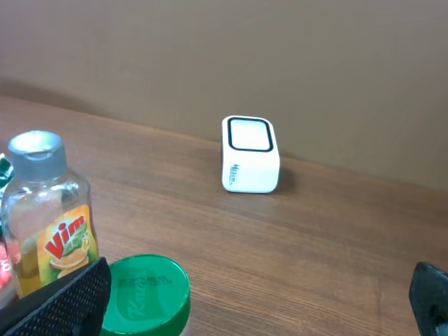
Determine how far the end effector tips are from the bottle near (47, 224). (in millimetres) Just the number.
191
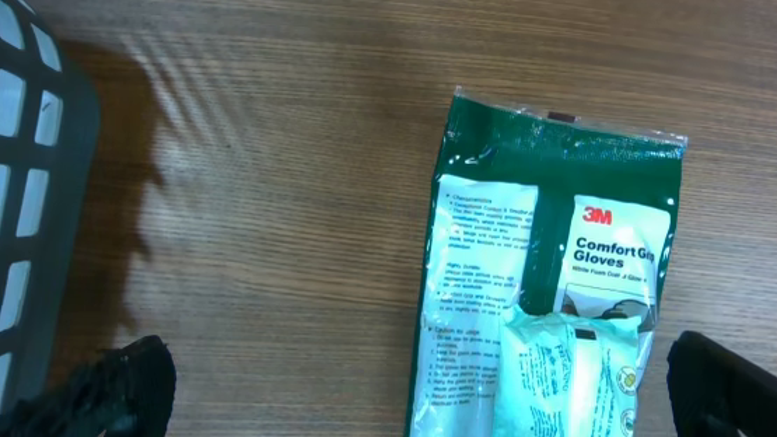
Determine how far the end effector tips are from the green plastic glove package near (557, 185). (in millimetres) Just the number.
159
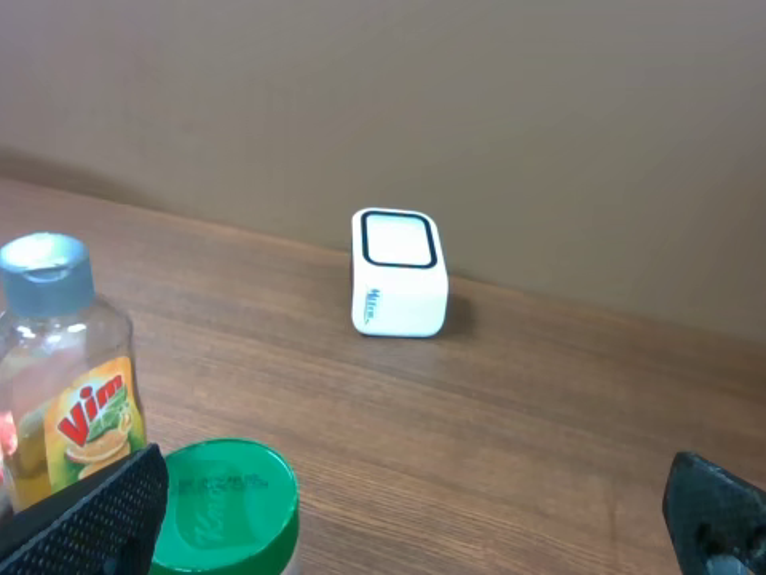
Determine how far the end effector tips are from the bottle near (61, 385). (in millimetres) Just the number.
191
